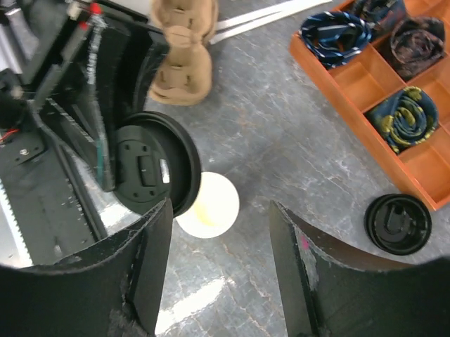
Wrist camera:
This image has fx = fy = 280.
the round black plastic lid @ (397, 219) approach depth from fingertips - 12.7 cm
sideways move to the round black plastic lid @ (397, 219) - right by 26.6 cm
